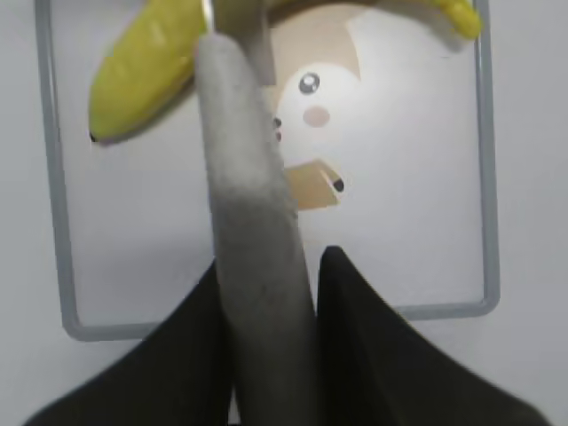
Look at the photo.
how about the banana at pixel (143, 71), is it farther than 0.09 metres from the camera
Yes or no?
Yes
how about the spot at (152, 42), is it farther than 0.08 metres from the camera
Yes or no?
Yes
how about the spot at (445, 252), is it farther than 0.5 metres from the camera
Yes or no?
No
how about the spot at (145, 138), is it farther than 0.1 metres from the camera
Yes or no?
Yes
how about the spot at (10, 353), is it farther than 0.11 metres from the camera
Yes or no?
Yes
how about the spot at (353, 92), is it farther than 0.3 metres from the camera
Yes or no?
No
